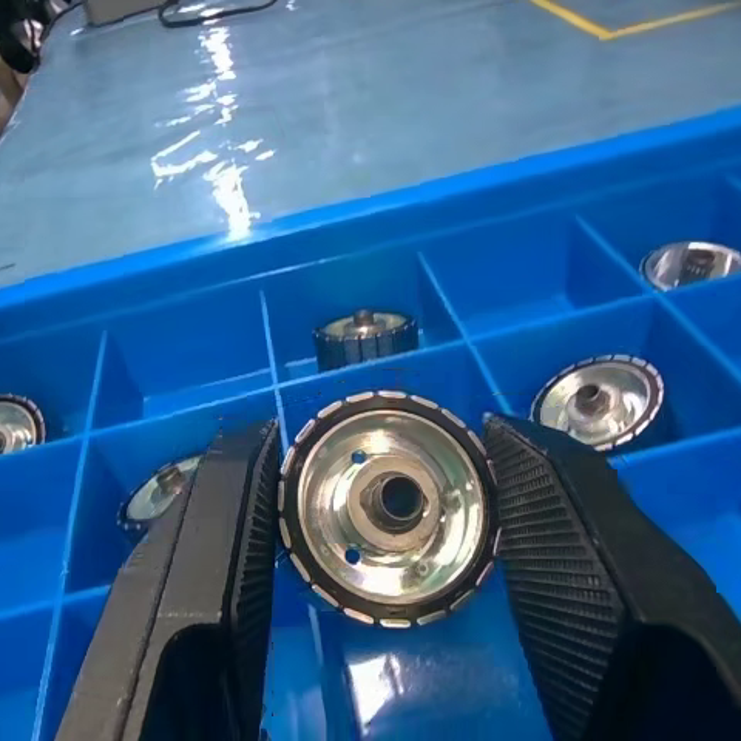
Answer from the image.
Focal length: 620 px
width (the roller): 3 centimeters.
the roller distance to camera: 9 centimeters.
